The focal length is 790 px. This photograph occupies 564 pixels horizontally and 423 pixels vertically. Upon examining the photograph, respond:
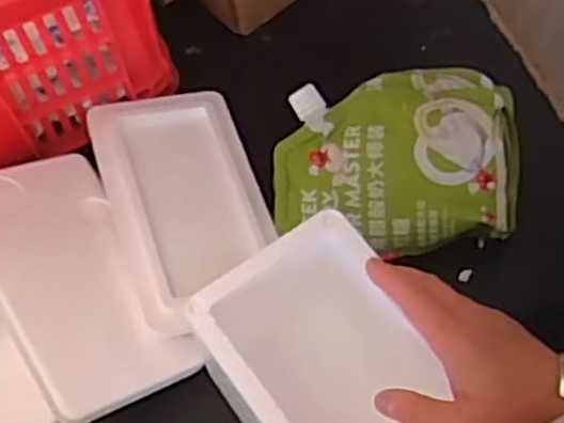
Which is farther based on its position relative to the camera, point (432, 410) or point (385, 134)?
point (385, 134)

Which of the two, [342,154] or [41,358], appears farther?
[342,154]

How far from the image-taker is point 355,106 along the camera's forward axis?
644mm

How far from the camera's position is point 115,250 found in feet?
2.088

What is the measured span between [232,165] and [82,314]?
177 millimetres

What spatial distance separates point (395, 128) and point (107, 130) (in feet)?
0.812

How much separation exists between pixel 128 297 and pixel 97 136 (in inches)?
6.32

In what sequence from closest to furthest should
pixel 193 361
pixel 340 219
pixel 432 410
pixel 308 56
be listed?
pixel 432 410 → pixel 340 219 → pixel 193 361 → pixel 308 56

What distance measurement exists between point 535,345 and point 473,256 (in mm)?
199

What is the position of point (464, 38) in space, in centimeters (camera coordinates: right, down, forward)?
(17.9, -17.0, 77.2)

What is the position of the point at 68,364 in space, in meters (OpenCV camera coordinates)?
(-0.151, 0.109, 0.568)

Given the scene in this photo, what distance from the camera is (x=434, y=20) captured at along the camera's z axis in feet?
2.565

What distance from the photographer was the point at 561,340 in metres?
0.634

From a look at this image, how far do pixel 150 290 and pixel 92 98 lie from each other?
0.186 m

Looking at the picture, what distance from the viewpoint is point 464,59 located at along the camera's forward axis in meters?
0.771

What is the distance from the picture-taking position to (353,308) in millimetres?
609

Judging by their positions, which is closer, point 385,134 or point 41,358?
point 41,358

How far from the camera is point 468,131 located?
62.0 cm

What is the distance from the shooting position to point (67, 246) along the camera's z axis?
0.632 meters

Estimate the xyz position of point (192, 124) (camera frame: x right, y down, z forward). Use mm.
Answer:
(-78, -76, 696)

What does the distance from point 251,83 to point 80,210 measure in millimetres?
214

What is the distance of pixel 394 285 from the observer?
1.598ft

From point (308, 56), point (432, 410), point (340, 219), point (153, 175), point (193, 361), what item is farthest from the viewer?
point (308, 56)
